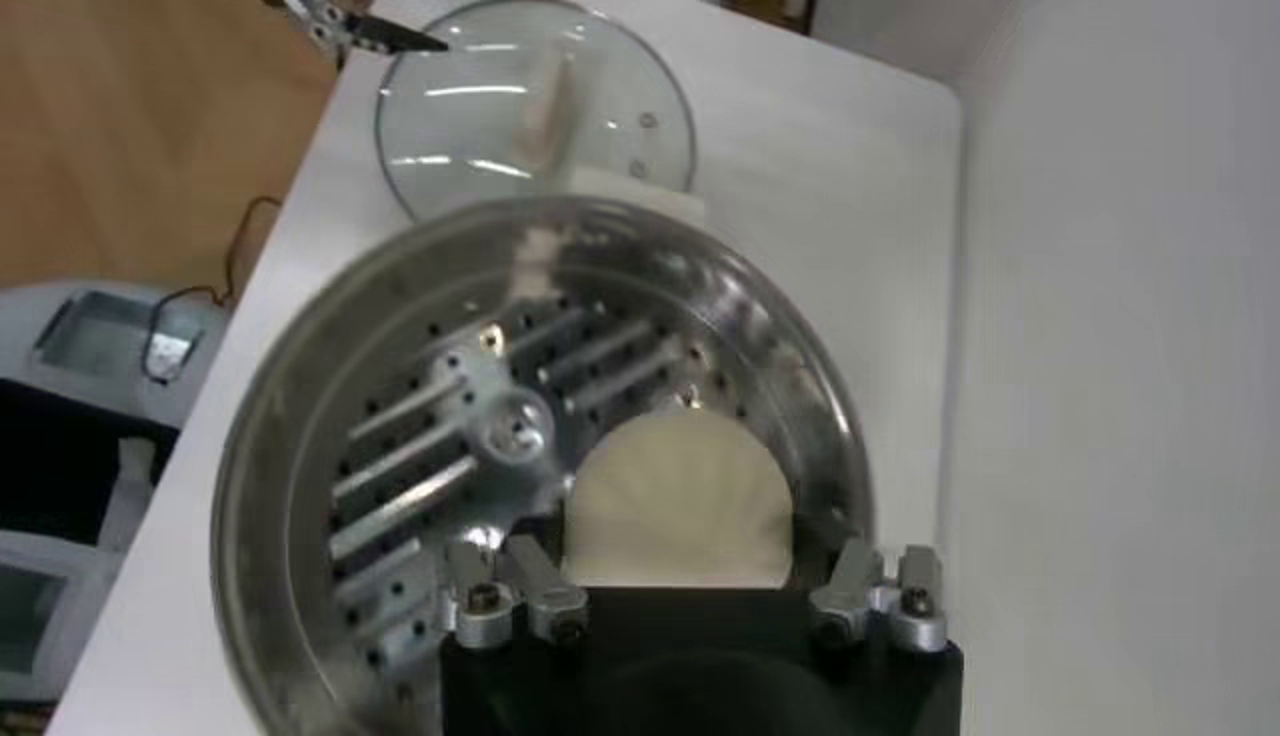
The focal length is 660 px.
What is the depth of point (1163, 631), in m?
0.353
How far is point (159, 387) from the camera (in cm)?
98.0
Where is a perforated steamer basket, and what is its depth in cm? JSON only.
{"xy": [545, 319], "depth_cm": 39.2}
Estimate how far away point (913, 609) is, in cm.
15.2
